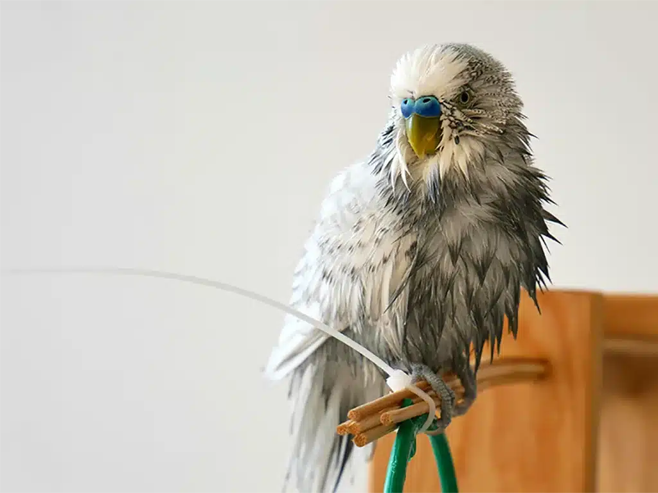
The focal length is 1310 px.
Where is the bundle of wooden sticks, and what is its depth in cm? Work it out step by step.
Location: (394, 413)
Edge pixels: (338, 431), (543, 361)
Size in pixels = √((543 − 338)² + (431 − 361)²) = 217 px
True size ≈ 5.9 cm
Distance from the camera = focal length × true size / size in pixels = 1310 × 5.9 / 217 = 35.6 cm
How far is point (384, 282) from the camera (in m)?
0.374
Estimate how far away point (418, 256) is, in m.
0.372
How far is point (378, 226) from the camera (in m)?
0.376
